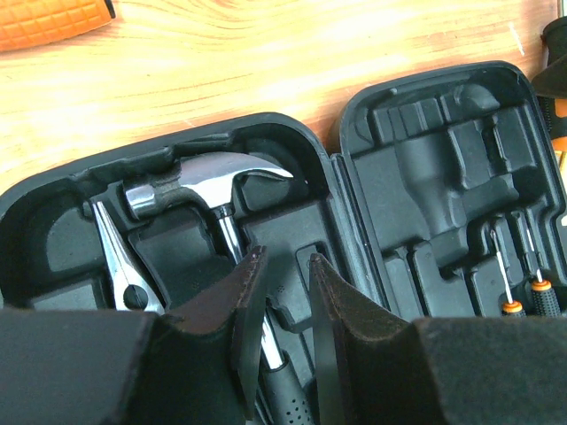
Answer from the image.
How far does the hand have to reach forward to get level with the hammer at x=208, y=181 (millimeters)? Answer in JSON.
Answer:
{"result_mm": 30}
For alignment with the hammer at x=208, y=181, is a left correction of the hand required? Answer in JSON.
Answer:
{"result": true}
